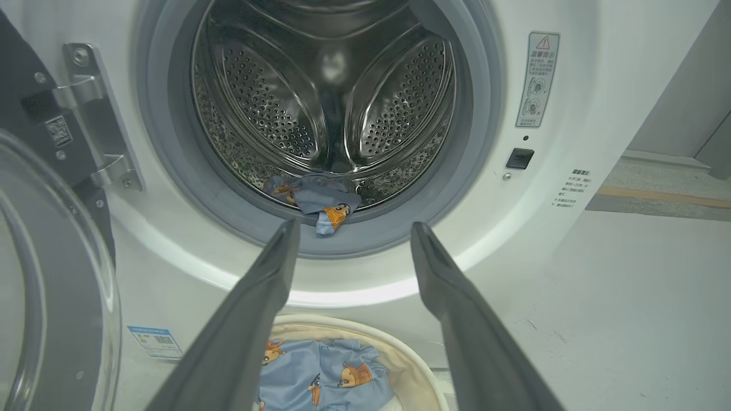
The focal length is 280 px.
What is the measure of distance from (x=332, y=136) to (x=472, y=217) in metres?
0.413

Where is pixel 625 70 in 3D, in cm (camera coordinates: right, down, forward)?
(22.1, -11.0, 22.3)

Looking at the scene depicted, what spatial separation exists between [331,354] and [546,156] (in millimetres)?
364

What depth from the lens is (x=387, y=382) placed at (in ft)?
1.254

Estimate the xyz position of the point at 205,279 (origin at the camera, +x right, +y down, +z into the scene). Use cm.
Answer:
(-20.0, 10.0, 35.2)

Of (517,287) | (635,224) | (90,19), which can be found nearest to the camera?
(90,19)

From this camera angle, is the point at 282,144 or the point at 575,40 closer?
the point at 575,40

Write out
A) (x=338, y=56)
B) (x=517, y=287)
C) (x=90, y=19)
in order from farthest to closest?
(x=338, y=56) > (x=517, y=287) > (x=90, y=19)

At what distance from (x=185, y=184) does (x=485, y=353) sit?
31.3 cm

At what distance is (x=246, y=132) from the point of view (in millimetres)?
614

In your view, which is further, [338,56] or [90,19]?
[338,56]

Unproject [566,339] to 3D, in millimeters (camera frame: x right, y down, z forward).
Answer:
(490, 336, 656)

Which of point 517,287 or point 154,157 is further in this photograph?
point 517,287

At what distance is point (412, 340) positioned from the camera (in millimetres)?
465

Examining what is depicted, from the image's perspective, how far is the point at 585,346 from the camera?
25.42 inches

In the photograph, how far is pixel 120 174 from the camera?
26.5 centimetres

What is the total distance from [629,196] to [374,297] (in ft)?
4.329

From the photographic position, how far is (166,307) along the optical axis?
1.247 ft

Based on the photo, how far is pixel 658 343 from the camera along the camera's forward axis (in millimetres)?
669

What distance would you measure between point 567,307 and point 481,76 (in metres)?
0.779

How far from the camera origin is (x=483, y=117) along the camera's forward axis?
0.259m

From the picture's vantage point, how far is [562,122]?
260 mm

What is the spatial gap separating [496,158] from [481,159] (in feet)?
0.058
